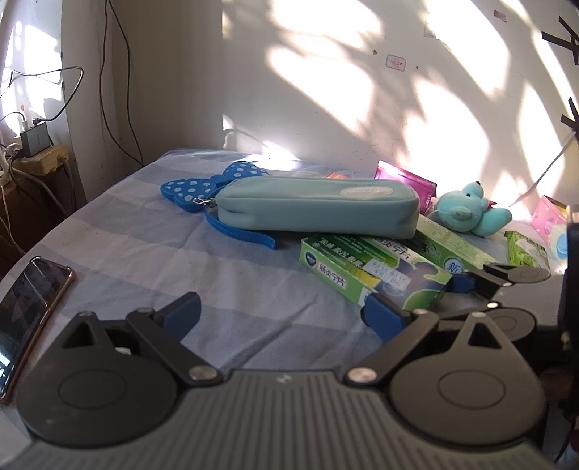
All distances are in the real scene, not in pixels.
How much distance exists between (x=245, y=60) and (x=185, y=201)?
286 mm

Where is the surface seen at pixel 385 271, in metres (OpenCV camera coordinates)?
(0.086, 0.033, 0.210)

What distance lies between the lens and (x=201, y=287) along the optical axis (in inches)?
8.90

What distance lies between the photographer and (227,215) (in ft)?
0.92

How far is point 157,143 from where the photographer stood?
1.745 feet

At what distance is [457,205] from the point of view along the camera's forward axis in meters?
0.30

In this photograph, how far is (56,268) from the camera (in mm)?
208

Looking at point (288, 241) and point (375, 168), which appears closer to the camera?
point (288, 241)

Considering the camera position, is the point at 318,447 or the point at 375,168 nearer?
the point at 318,447

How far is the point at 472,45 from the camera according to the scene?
294 millimetres

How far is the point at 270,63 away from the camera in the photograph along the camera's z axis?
40.4cm

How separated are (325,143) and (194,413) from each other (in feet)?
1.59

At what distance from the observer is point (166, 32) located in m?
0.38

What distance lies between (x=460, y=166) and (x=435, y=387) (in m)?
0.53

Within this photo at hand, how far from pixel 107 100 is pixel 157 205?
350 mm

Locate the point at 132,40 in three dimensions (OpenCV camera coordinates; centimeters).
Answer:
(-31.1, -39.8, 39.1)

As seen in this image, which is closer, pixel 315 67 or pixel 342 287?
pixel 342 287

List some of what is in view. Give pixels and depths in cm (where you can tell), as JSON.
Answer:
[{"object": "phone", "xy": [29, 308]}, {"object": "turquoise plush toy", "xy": [471, 209], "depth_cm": 29.4}, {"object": "blue striped cloth", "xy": [151, 253], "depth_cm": 25.4}, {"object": "light blue pencil case", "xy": [318, 208], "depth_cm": 24.9}, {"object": "green medicine box", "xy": [372, 269], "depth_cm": 21.4}, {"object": "polka-dot bow", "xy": [202, 184], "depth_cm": 34.8}]
